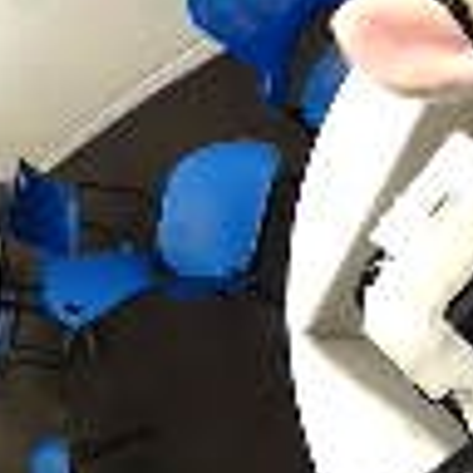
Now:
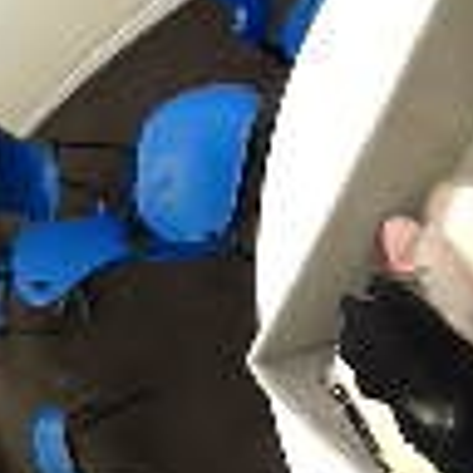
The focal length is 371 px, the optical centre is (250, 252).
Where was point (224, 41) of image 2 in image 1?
[247, 102]
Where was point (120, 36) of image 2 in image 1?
[144, 90]
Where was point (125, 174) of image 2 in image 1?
[150, 214]
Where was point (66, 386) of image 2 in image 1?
[67, 422]
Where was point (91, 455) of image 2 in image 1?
out of view
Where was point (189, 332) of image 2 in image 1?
[198, 372]
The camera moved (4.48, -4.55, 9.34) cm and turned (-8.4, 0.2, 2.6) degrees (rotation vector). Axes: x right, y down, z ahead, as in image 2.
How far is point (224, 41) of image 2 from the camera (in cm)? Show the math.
Same point in image 1: (247, 102)
Lens distortion: too large to triangulate
Estimated depth ~ 162.0 cm
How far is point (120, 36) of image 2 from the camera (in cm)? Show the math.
Same point in image 1: (144, 90)
Lens distortion: too large to triangulate
Estimated depth ~ 213.8 cm
